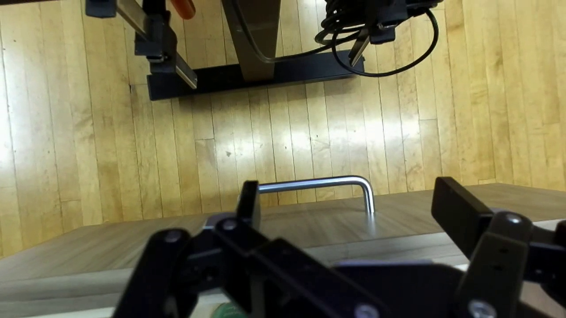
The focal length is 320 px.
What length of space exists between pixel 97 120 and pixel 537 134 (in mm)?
1331

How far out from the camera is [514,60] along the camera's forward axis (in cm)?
98.2

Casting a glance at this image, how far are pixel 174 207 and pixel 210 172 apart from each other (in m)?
0.148

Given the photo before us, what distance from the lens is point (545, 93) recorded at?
0.998 meters

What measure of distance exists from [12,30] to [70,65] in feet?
0.618

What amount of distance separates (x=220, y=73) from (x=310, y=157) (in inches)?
13.68

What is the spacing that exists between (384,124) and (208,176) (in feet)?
1.784

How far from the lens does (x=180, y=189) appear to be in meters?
0.955

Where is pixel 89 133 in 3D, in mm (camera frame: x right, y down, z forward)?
(-572, -76, 951)

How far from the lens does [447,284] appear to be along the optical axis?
89 millimetres

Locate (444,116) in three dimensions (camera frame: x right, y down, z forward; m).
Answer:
(0.478, -0.127, 0.973)

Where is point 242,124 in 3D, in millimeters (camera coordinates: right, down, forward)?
(-127, -103, 957)

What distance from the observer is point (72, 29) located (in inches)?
37.32

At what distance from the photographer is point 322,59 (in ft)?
2.872

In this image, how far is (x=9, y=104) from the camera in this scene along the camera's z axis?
944 millimetres

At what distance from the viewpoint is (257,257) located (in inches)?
3.64

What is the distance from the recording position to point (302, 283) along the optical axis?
0.082 m

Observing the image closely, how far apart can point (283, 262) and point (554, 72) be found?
125.9 cm
